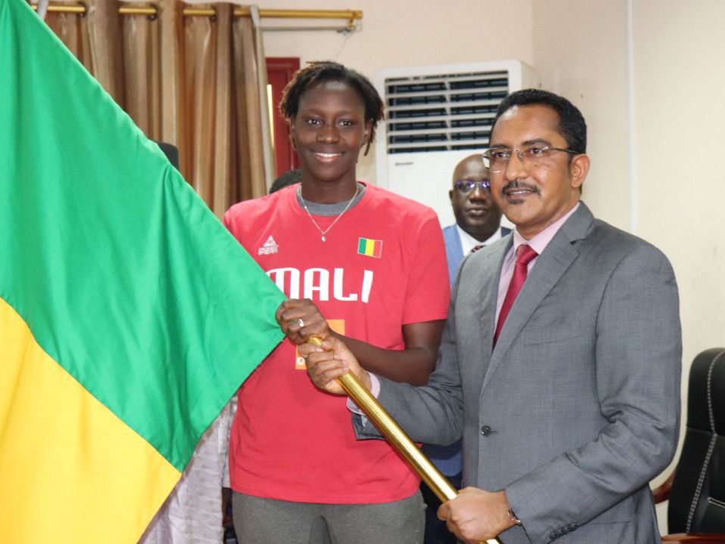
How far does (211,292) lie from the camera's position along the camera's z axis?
1.83 m

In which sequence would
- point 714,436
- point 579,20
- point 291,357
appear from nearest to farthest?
point 291,357, point 714,436, point 579,20

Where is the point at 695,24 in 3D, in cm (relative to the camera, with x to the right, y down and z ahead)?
(120, -89, 332)

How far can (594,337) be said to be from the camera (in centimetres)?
166

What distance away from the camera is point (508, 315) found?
1.77m

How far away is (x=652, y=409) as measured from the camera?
1.58 metres

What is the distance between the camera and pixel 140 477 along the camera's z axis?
1722mm

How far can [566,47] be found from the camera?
4.58 m

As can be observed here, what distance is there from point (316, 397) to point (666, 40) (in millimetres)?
2242

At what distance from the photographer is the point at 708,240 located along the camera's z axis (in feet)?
10.7

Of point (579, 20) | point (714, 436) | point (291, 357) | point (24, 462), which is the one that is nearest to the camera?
point (24, 462)

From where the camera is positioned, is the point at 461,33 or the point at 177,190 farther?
the point at 461,33

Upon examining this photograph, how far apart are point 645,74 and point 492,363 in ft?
7.77

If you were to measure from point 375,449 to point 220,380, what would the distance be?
487mm

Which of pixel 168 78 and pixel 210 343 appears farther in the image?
pixel 168 78

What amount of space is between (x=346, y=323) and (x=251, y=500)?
46 centimetres

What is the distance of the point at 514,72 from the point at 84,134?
327cm

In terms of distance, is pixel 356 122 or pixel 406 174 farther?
pixel 406 174

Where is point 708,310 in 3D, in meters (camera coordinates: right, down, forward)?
(1.23, 0.14, 3.28)

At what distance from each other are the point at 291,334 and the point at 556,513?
594 millimetres

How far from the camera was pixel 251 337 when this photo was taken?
182cm

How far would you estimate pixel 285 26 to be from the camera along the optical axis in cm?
499

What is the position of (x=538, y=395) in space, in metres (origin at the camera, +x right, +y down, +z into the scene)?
(0.33, 0.23, 1.70)
